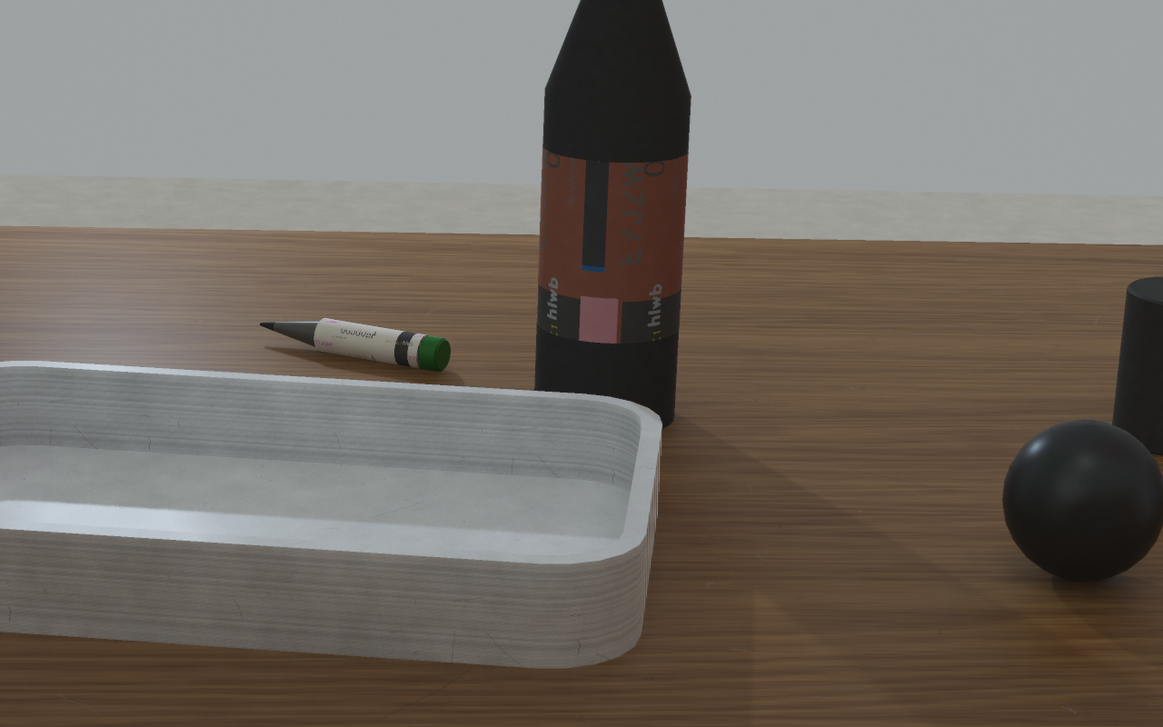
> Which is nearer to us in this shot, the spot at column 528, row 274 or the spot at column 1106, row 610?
the spot at column 1106, row 610
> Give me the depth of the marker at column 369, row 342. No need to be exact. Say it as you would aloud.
one hundred three centimetres
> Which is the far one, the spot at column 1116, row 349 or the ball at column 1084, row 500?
the spot at column 1116, row 349
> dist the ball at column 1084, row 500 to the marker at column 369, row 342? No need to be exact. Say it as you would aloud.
thirty-seven centimetres
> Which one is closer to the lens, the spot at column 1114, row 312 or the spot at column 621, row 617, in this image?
the spot at column 621, row 617
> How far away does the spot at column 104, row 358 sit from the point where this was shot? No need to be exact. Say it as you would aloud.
one hundred three centimetres
